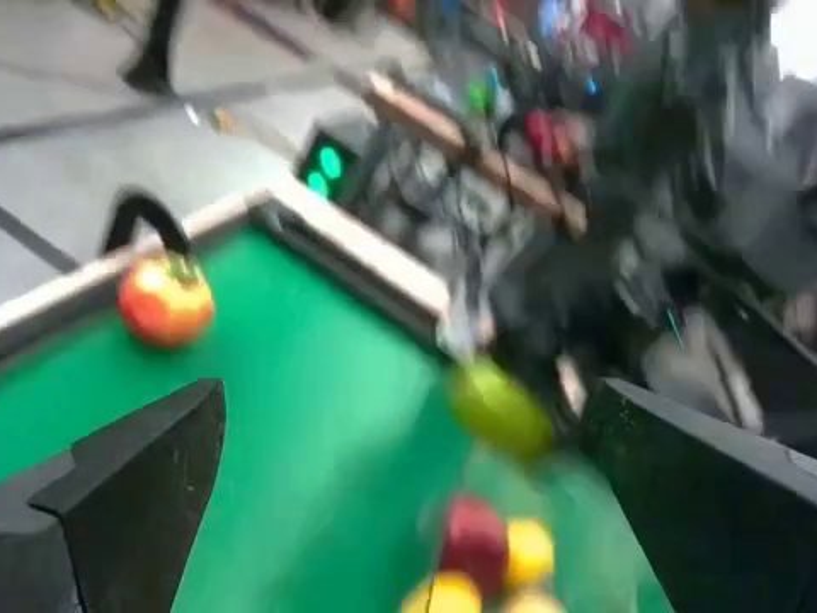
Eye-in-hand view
The remaining forward travel before the fingers are even with the red apple located at (475, 530) is 249 mm.
In gripper coordinates, the offset from the fingertips to the yellow lemon located at (528, 537) is 132 mm right, 292 mm down and 286 mm forward.
The lateral offset of the red apple located at (475, 530) from the gripper fingertips is 76 mm right.
To be aimed dead at the red apple located at (475, 530), I should move in my camera view down.
